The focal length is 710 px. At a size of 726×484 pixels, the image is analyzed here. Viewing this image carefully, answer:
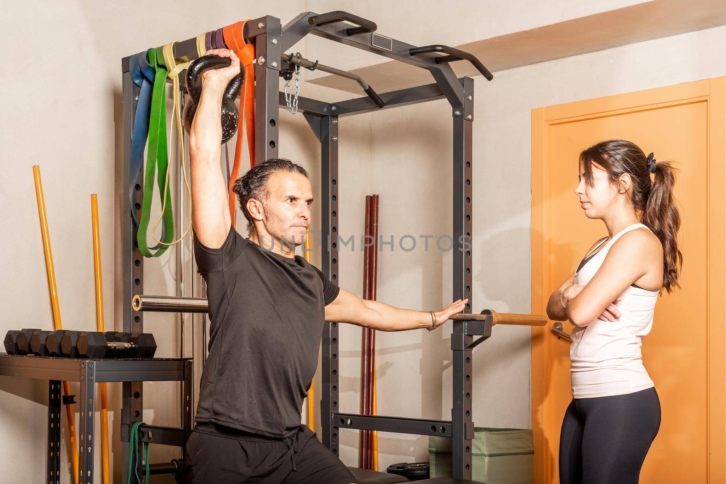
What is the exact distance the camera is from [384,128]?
14.6 feet

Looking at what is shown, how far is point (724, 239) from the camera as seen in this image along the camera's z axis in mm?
3117

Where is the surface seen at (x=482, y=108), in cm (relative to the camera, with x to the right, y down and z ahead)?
(67, -75, 398)

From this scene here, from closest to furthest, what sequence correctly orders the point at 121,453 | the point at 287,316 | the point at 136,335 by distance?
the point at 287,316 → the point at 136,335 → the point at 121,453

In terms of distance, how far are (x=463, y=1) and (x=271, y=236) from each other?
2.12 metres

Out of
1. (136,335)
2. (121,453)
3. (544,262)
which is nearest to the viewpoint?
(136,335)

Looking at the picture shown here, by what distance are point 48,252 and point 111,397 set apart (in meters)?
0.70

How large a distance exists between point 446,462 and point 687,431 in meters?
1.10

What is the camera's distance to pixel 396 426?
10.8ft

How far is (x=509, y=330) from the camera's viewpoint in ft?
12.5

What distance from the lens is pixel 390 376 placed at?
170 inches

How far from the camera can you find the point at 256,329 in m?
1.88

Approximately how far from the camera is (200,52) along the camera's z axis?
2.67 metres

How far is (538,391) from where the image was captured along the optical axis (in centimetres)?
365

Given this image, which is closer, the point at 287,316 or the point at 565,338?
the point at 287,316

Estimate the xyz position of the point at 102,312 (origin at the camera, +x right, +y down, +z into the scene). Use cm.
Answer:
(-110, 30, 303)

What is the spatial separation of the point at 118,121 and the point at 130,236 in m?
0.59

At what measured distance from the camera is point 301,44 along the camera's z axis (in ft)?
14.0

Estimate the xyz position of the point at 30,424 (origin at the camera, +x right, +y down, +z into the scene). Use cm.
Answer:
(-132, 72, 284)

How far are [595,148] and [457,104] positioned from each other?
39.1 inches

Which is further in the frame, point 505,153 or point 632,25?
point 505,153

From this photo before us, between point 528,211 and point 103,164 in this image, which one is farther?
point 528,211

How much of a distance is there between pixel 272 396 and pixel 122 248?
1.48 m
